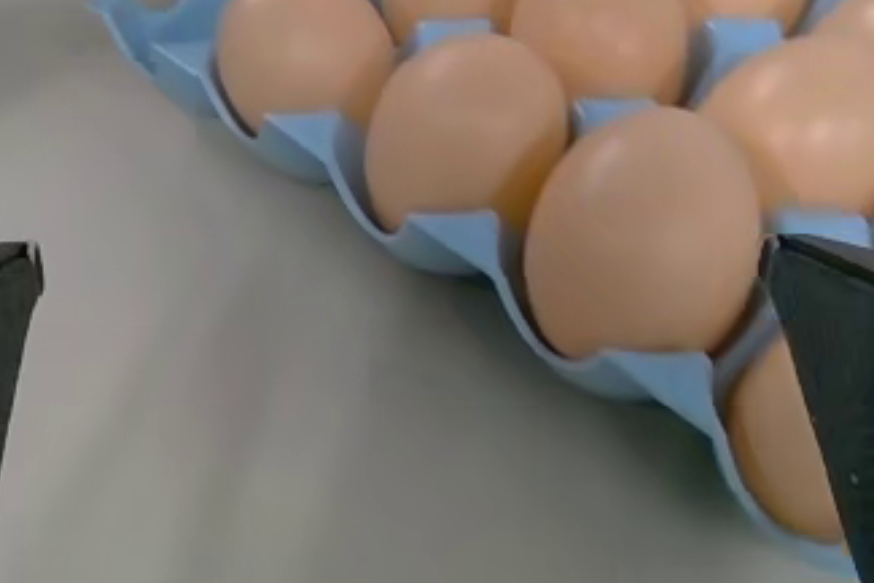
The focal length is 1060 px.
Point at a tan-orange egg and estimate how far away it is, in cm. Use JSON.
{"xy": [305, 44], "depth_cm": 23.5}
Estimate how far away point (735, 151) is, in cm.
18.4
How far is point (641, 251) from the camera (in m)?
0.174
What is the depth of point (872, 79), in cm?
19.9
